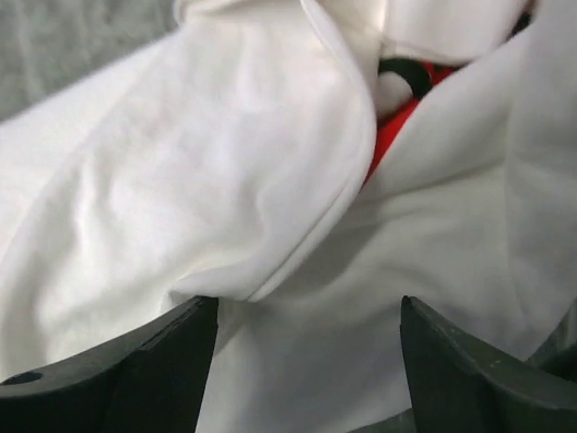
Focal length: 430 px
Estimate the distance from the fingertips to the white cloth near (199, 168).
61 mm.
